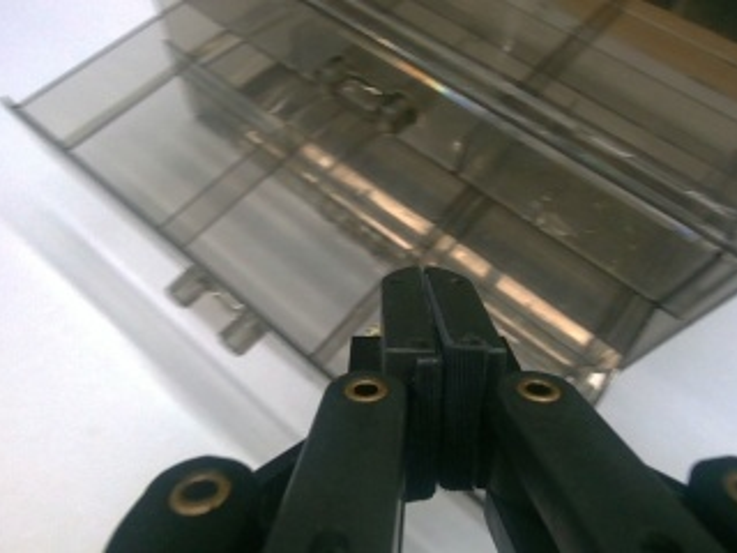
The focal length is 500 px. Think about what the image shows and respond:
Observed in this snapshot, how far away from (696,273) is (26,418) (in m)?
0.225

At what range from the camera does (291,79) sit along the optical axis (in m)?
0.189

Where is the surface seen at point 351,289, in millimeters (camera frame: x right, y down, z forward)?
(-8, 6, 220)

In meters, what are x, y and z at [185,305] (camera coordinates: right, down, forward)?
(-0.059, 0.009, 0.162)

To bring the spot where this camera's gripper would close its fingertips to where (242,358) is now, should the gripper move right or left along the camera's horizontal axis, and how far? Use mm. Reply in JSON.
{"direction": "left", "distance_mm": 59}

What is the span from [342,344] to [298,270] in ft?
0.133

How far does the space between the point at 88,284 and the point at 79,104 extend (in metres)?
0.114

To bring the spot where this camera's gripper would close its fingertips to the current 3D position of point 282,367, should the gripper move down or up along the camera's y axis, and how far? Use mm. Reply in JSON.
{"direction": "down", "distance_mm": 30}

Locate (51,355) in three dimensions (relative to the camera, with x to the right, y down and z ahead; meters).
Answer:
(-0.125, 0.032, 0.197)

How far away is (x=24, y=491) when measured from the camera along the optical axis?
0.172m

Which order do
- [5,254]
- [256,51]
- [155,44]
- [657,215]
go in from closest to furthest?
[657,215]
[256,51]
[5,254]
[155,44]

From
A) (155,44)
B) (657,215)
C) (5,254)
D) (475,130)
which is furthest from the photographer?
(155,44)

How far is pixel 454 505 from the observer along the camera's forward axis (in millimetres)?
178

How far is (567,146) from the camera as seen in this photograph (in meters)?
0.129

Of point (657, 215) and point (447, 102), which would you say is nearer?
point (657, 215)

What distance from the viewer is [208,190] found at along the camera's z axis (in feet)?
0.796

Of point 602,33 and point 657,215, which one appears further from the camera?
point 602,33

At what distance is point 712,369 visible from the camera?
0.696 feet

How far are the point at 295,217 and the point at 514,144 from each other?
0.404 feet

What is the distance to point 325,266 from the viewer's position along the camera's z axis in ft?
0.738

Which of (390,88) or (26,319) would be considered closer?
(390,88)

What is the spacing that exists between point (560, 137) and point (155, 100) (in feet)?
0.738

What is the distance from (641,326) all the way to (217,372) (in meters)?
0.152

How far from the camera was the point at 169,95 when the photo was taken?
273 mm

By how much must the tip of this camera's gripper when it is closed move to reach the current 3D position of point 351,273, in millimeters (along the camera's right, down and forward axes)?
(-17, -8, 111)

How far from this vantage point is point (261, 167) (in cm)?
25.1

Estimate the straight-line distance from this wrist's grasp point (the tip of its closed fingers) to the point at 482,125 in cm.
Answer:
6.3
